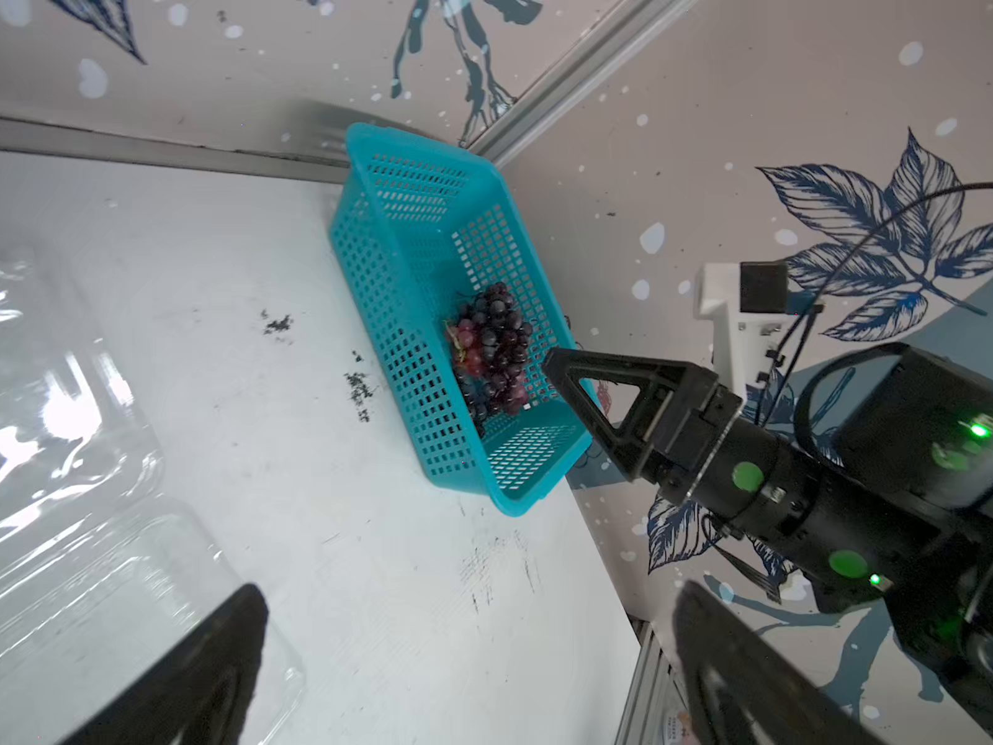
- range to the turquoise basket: 56.4 cm.
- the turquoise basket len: 35.2 cm.
